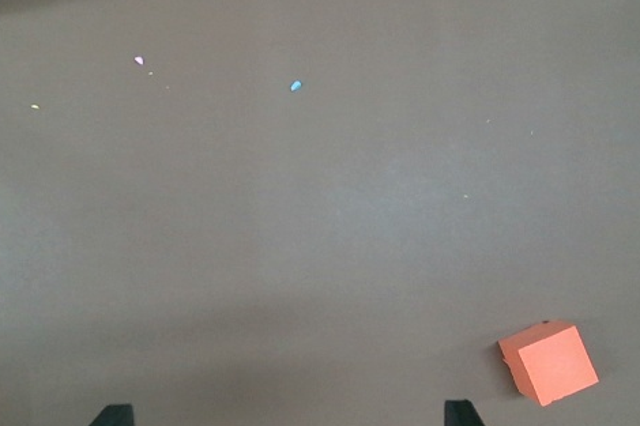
Input: Which side border of the image, left or right, has less space between it and the orange block located at <548, 361>?
Output: right
Input: From the point of view of a person staring straight into this camera, is the orange block located at <548, 361> toward their left or right?
Output: left
